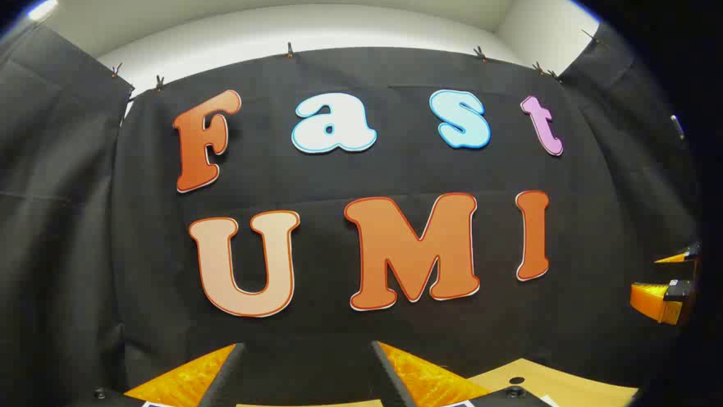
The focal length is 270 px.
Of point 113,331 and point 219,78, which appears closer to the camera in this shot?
point 113,331

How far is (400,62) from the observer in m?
0.77

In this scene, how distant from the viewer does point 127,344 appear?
16.43 inches

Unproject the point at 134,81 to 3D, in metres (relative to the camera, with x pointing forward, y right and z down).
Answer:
(0.744, -0.970, -0.704)

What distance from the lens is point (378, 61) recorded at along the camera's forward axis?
2.523ft

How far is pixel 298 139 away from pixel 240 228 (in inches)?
12.44

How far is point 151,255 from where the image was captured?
560 mm

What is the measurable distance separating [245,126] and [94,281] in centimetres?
68.0

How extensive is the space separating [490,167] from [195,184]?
0.86m

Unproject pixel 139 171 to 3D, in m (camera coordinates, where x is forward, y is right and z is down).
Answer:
(0.602, -0.680, -0.141)

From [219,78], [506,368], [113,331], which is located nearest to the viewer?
[113,331]

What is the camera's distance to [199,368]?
84mm

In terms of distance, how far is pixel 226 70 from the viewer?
2.427 feet

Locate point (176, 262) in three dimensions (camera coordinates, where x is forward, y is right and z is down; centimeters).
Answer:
(60.1, -52.7, 18.6)

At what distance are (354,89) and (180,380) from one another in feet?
2.73

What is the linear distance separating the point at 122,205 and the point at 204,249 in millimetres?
321

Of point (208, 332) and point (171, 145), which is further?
point (171, 145)

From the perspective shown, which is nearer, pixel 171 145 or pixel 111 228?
pixel 111 228

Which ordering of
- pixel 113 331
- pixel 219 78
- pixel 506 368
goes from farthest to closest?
pixel 219 78 > pixel 506 368 > pixel 113 331

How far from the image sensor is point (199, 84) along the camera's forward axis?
2.376 ft

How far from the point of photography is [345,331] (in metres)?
0.62

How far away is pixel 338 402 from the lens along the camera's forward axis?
579 mm

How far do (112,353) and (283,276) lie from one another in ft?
1.99
